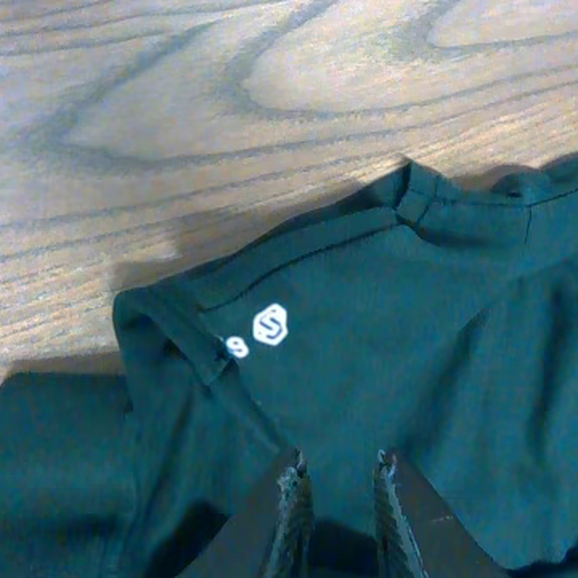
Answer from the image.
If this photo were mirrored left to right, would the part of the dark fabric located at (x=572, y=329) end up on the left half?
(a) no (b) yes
b
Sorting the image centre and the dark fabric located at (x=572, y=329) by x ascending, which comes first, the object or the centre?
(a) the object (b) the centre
b
